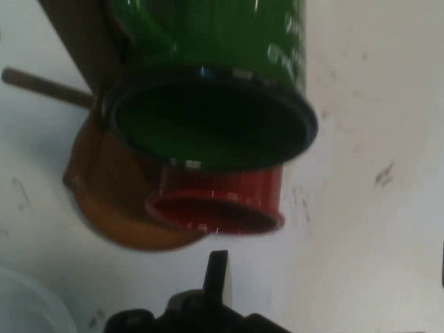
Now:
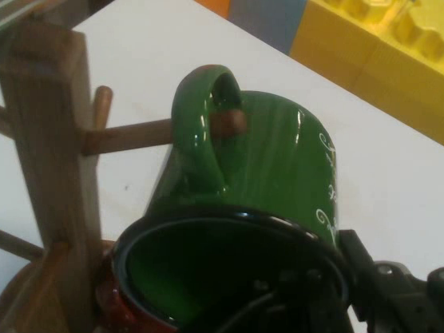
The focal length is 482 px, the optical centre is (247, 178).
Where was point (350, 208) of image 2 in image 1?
[421, 30]
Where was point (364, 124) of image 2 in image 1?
out of view
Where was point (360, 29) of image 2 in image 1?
out of view
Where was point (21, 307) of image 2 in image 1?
[76, 157]
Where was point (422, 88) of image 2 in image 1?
out of view
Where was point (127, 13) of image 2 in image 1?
out of view
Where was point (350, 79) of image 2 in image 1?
out of view
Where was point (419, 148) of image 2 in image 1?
out of view
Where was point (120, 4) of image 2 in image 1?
out of view
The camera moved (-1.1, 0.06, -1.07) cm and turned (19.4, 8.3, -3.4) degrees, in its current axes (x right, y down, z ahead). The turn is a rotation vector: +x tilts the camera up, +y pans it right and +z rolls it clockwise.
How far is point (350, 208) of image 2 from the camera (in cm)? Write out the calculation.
Match in image 1: (421, 30)
Lens distortion: small
With the camera's turn undone = (421, 30) rotated by (-19.4, -8.3, 3.4) degrees = (343, 208)
Disparity in x = 343 - 350 = -7 px, too small to triangulate
Depth ≈ 50.6 cm
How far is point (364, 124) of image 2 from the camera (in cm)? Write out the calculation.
Match in image 1: out of view, so can't triangulate
Depth ≈ 57.6 cm
